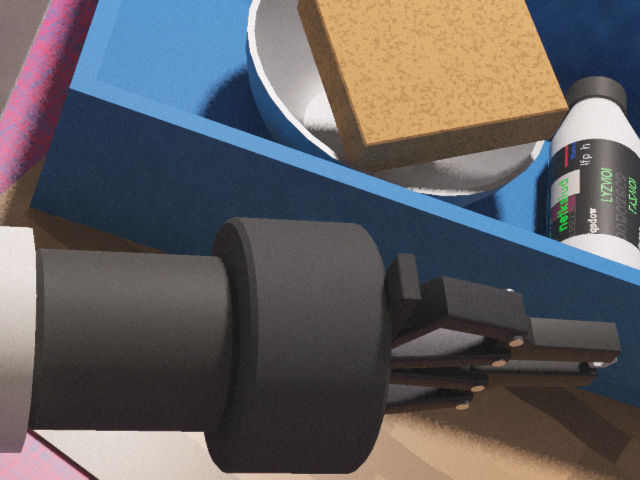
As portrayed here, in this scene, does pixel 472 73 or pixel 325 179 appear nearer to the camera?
pixel 325 179

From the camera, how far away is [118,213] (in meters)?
0.600

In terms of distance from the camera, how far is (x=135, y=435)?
560 mm

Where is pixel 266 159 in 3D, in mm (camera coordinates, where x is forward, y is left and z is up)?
(565, 20, 31)

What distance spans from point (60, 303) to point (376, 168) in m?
0.215

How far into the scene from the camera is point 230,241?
461mm

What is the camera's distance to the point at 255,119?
2.212ft

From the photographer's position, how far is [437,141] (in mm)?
606

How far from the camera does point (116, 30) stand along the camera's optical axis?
676mm

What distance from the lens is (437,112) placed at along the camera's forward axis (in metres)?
0.602

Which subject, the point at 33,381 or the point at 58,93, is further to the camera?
the point at 58,93

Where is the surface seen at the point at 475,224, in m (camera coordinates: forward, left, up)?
(0.582, -0.061, 0.006)

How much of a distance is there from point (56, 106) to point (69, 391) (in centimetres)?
24.2

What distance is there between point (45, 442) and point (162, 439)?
0.045m

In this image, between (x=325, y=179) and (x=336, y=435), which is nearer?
(x=336, y=435)

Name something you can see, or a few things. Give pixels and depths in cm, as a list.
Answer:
- bottle [595,174]: 67.0 cm

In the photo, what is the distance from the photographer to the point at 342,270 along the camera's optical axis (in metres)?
0.443

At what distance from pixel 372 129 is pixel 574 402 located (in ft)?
0.511
